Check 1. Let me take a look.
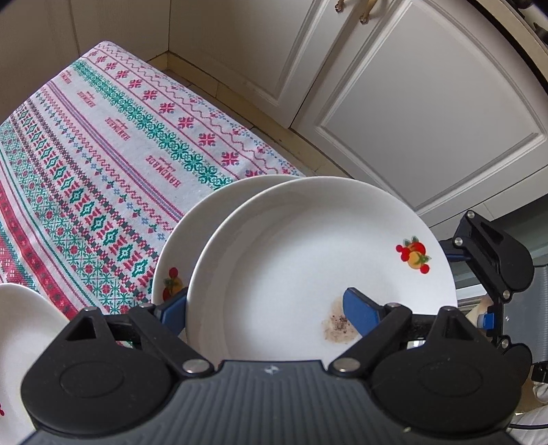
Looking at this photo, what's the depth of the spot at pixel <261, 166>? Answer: 8.8 inches.
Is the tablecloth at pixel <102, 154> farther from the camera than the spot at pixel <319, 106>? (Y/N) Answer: N.
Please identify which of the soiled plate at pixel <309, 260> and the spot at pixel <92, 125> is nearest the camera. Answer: The soiled plate at pixel <309, 260>.
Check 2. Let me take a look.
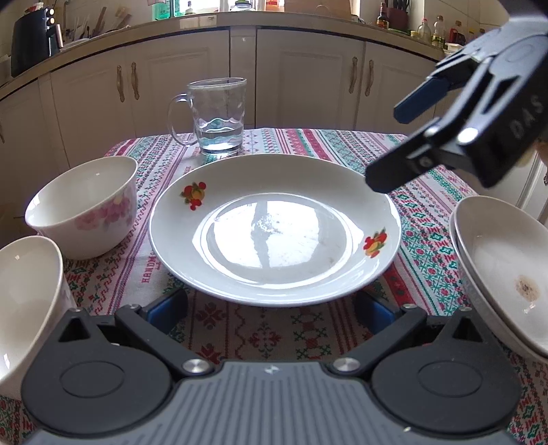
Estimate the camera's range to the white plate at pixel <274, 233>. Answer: 7.7 inches.
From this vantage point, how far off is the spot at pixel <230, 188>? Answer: 9.3 inches.
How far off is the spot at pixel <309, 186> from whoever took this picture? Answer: 9.4 inches.
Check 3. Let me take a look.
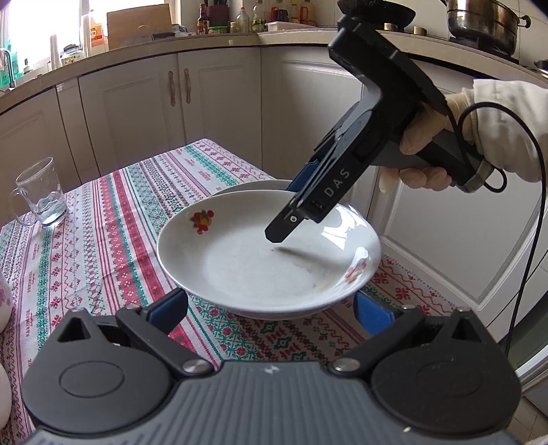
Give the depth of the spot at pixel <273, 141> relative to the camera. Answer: 45.5 inches.
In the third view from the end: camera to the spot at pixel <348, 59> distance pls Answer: 20.8 inches.
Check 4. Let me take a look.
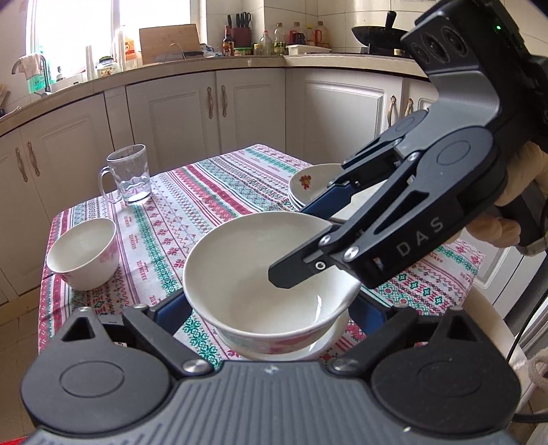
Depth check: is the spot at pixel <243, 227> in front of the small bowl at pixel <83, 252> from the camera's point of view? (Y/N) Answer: Y.
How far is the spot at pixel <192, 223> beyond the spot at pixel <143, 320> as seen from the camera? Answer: 11.6 inches.
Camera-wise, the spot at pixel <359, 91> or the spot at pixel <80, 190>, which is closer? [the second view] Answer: The spot at pixel <80, 190>.
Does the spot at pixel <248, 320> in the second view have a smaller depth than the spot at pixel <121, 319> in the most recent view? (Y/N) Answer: N.
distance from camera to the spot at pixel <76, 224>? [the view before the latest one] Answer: 12.3 inches.
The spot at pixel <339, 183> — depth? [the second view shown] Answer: 8.8 inches.
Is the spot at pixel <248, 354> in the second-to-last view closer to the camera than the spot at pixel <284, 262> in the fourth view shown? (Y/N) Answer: N.
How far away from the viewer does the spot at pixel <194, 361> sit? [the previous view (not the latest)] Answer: 2.4 inches.
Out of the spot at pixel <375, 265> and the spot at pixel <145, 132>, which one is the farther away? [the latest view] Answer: The spot at pixel <145, 132>.
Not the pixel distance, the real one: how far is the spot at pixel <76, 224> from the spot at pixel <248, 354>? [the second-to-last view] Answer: 13.1 inches.
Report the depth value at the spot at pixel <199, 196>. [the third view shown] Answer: 14.0 inches.
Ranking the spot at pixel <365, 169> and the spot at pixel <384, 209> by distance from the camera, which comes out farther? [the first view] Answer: The spot at pixel <365, 169>.
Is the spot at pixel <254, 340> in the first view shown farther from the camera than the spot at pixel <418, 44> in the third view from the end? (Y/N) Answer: N.
